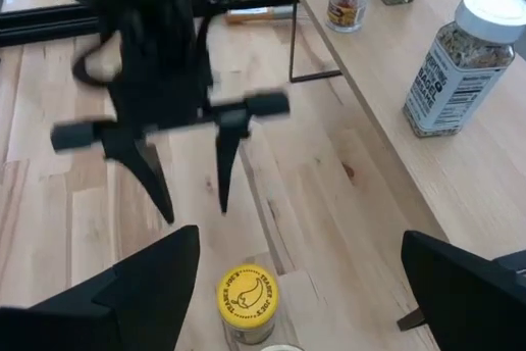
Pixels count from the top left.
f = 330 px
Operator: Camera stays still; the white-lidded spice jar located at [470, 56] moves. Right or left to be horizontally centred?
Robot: left
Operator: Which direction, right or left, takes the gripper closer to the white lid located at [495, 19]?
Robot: right
